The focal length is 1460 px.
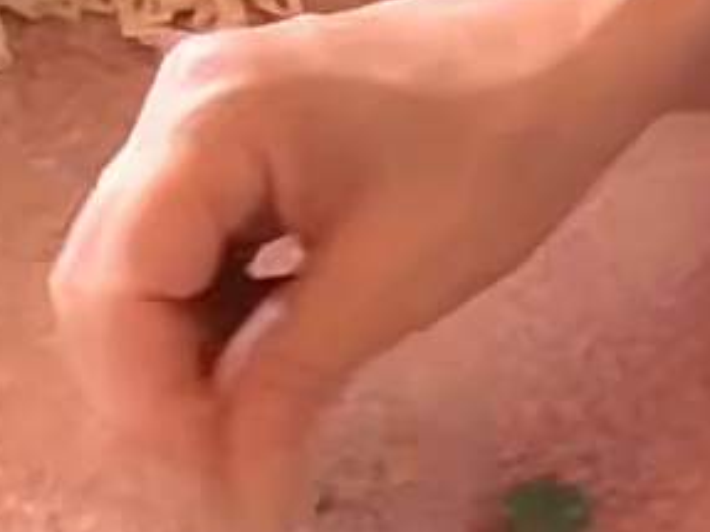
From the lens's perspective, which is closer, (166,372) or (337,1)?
(166,372)

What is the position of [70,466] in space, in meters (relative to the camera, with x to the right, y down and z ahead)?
(-0.067, 0.047, 0.342)

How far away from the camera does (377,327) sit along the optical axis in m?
0.269

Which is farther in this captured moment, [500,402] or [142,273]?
[500,402]

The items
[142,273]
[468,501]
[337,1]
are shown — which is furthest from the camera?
[337,1]

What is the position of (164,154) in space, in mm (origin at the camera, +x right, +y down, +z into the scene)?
(-33, -19, 251)

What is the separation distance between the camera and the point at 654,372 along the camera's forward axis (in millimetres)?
354

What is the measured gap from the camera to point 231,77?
250 millimetres

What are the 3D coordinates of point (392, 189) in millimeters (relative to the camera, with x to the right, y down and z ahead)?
(7, -14, 259)

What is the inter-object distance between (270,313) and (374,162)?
3.6 centimetres

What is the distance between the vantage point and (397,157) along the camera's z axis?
0.257 meters

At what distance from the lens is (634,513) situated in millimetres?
330

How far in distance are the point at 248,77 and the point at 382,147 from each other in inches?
1.04

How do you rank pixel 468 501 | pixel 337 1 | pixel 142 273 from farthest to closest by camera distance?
pixel 337 1 → pixel 468 501 → pixel 142 273

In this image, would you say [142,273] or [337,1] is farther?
[337,1]

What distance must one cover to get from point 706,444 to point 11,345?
17.2 centimetres

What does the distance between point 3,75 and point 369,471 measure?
7.00 inches

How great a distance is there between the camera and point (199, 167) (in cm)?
25.0

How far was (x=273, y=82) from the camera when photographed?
251 mm

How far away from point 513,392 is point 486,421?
12mm

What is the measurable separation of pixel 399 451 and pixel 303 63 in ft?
0.383

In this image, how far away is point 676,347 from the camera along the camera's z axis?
35.9cm

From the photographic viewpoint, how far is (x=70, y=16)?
0.448 metres
